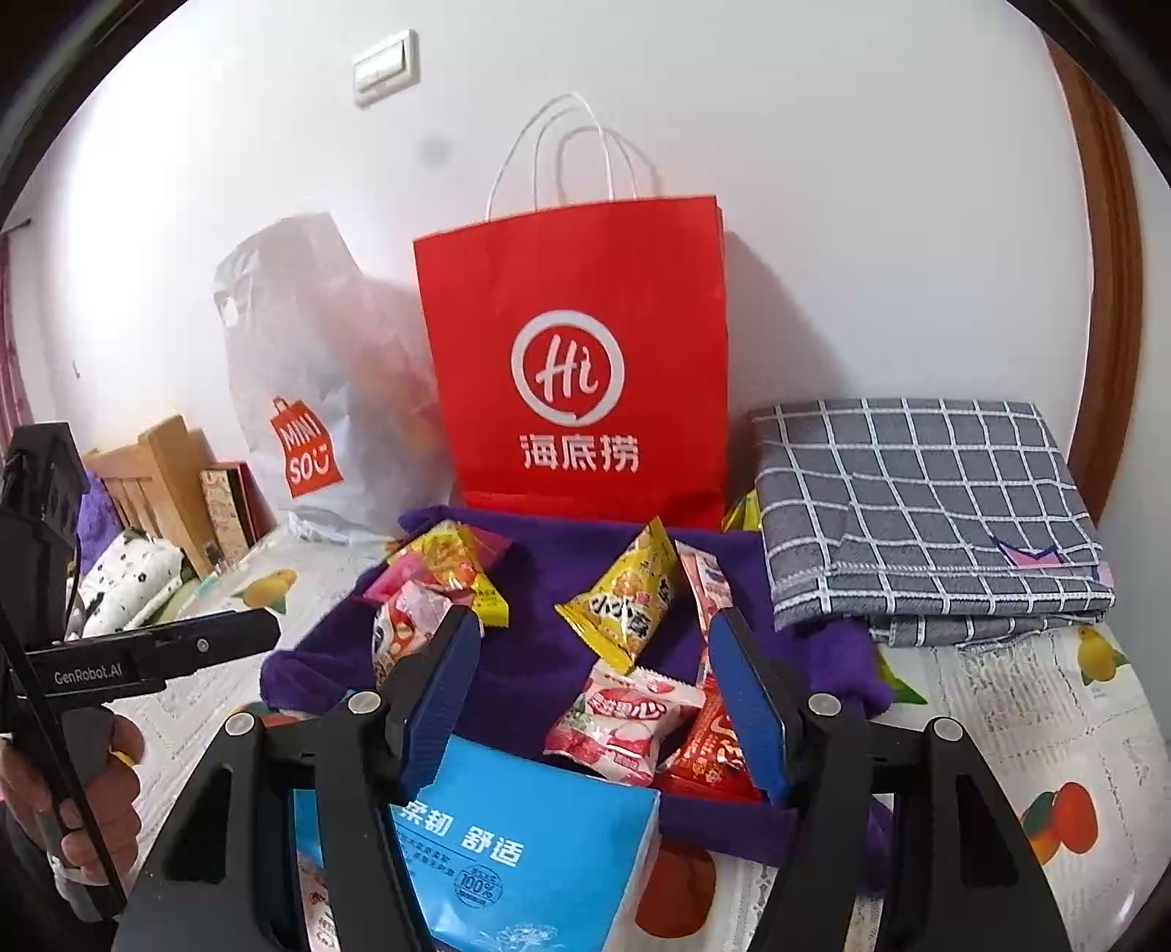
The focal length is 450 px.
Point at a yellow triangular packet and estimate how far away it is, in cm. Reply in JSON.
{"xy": [622, 594], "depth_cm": 26.0}
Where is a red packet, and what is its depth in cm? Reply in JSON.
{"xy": [714, 746], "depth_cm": 18.1}
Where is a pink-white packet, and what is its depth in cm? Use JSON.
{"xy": [622, 722], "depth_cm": 19.9}
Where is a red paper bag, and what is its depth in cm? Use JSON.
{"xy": [577, 365], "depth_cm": 30.3}
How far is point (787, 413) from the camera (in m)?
0.38
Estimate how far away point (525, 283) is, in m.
0.28
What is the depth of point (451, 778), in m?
0.14
